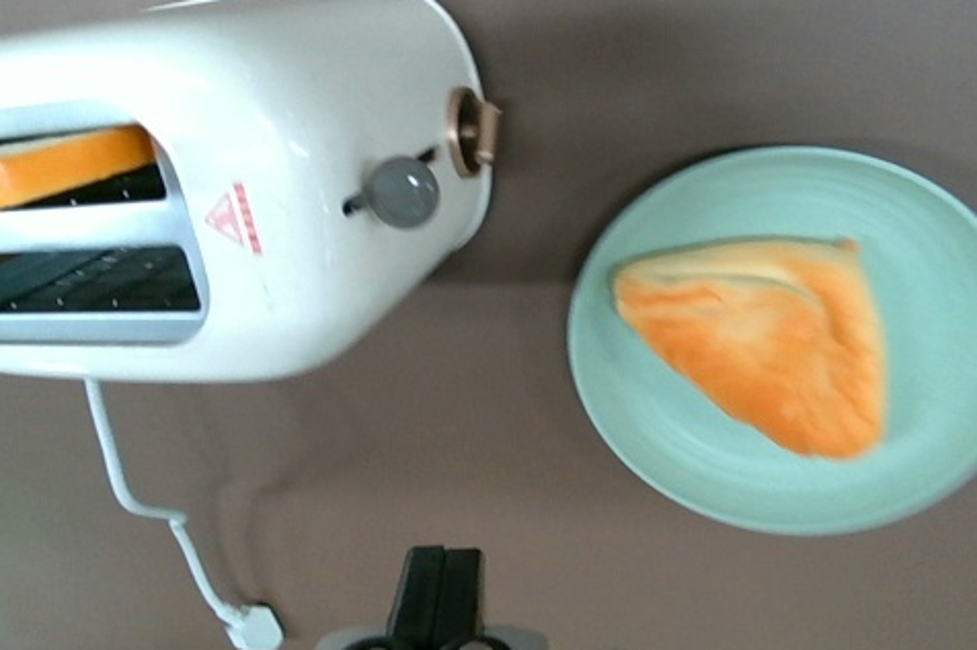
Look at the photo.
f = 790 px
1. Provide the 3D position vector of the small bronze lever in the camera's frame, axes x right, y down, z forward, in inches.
(-0.4, -2.9, 13.3)
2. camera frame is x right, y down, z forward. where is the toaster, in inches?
(-4.2, -1.6, 10.1)
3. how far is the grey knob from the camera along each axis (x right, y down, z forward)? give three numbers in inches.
(-1.2, -1.4, 9.9)
